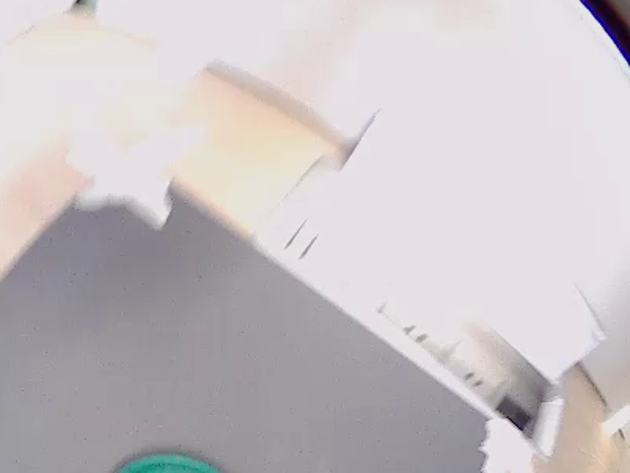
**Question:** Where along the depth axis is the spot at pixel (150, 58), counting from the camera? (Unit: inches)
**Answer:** I'd say 14.8 inches.

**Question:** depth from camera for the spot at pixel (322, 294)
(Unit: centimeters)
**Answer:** 30.0 centimeters from the camera.

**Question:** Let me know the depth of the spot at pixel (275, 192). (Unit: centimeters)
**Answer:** Roughly 33.3 centimeters.

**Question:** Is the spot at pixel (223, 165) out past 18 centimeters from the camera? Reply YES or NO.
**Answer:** YES

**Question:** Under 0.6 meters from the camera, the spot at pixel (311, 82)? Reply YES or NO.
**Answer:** YES

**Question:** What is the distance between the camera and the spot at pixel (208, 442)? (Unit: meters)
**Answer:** Its depth is about 0.220 meters.

